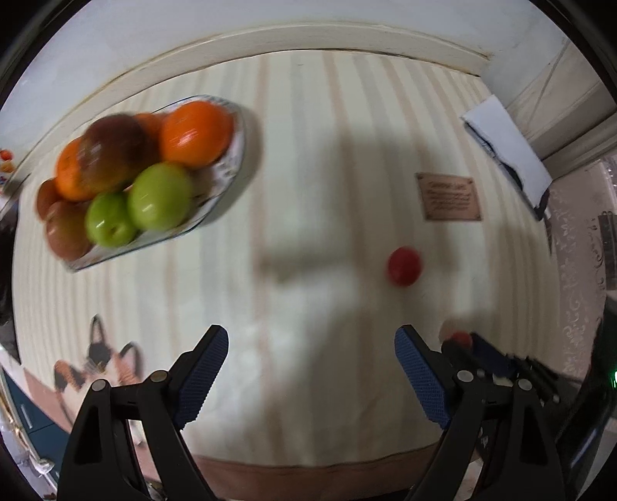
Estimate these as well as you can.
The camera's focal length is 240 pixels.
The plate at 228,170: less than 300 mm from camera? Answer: Yep
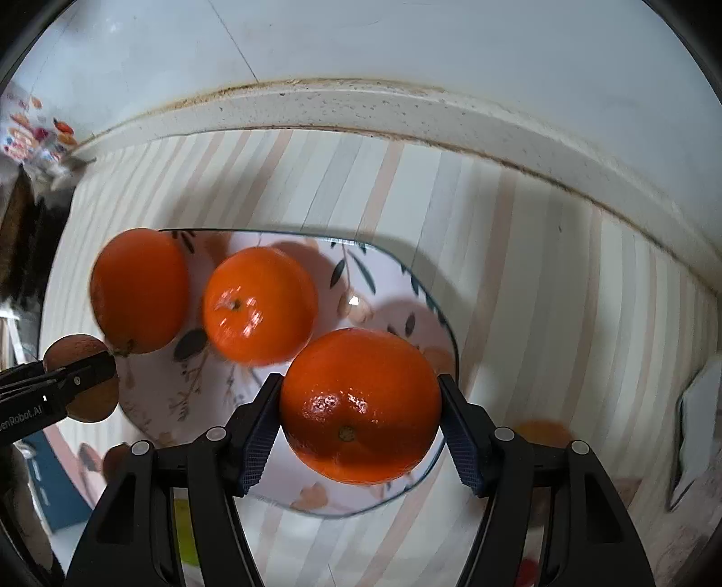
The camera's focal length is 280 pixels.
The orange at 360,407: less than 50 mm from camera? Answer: Nope
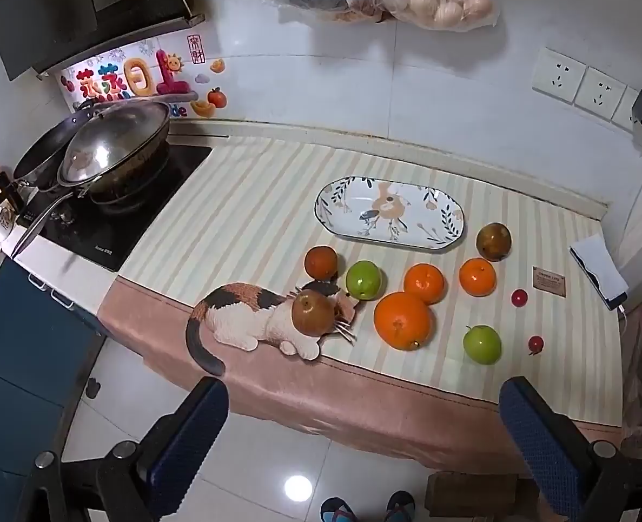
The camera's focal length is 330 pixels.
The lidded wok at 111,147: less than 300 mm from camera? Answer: Nope
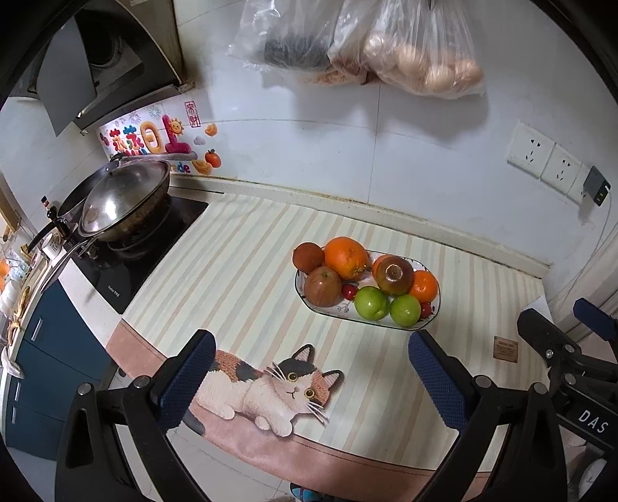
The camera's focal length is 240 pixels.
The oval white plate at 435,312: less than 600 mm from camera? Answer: Yep
